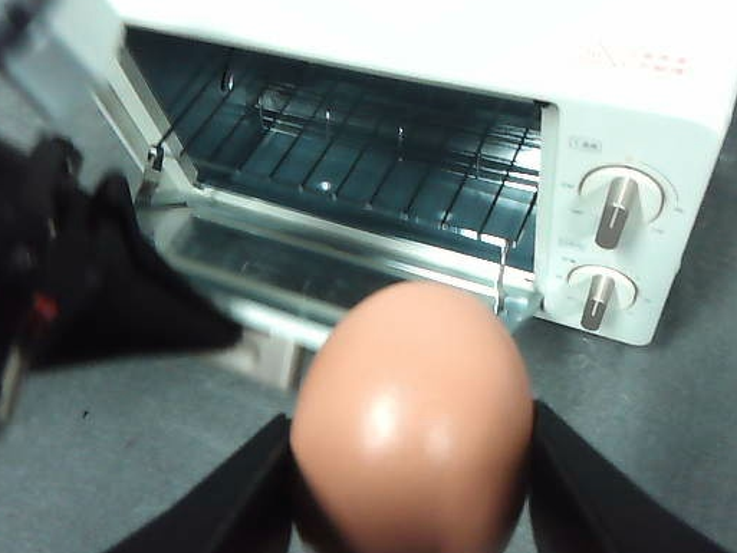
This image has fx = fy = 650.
Operator: What's the front-to-back distance from the spot at pixel (632, 40) to the spot at pixel (629, 272), relative to the camera, in cm? No need to be exact.
Robot: Roughly 6 centimeters
Operator: 20 centimeters — is the spot at pixel (367, 517) closer than that to the camera? Write 1 for yes and 0 for no.
Robot: 1
Operator: checking depth order, the spot at pixel (163, 445) or the spot at pixel (128, 545) nearer the camera?
Robot: The spot at pixel (128, 545)
Operator: how far away is the spot at pixel (10, 356) from the camera in this shot
I need it in cm. No need to be exact.
Robot: Roughly 24 centimeters
Operator: Range to the spot at pixel (358, 421), in cm? No need to be exact.
Robot: Roughly 10 centimeters
